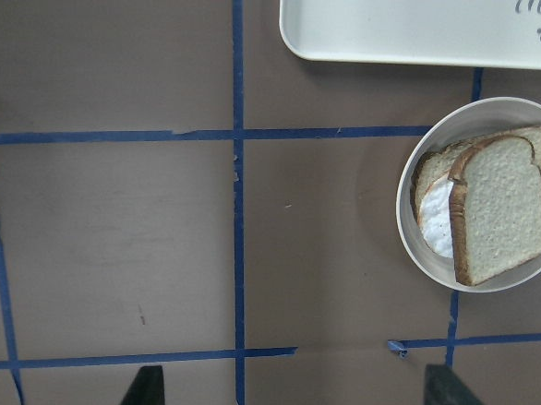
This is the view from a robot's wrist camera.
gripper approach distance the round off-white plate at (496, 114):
28cm
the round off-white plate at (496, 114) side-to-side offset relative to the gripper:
22cm right
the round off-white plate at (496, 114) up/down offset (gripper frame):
13cm up
